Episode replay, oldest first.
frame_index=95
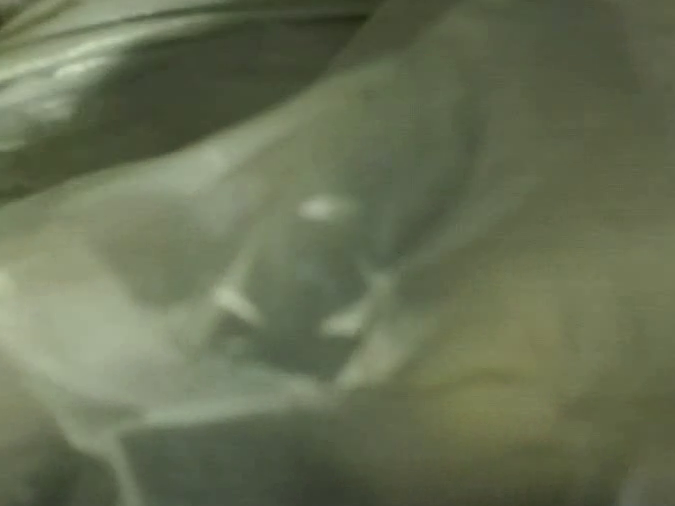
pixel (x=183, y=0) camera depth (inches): 5.2
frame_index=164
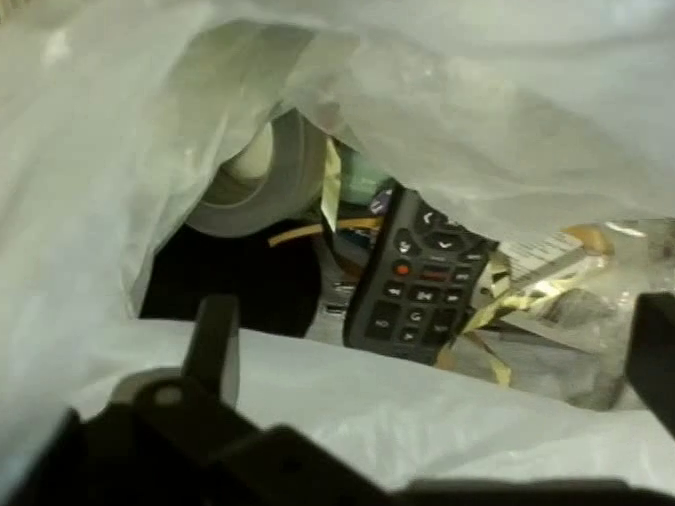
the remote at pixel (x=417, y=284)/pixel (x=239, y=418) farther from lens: remote at pixel (x=417, y=284)
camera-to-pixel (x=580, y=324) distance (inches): 12.3
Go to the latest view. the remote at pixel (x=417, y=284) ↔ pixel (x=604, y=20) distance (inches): 6.2
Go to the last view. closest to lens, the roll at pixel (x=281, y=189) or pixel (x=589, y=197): pixel (x=589, y=197)
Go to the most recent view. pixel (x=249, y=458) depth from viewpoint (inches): 3.7
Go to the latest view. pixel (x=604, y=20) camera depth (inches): 6.1
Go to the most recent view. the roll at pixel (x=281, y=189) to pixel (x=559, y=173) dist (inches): 4.1
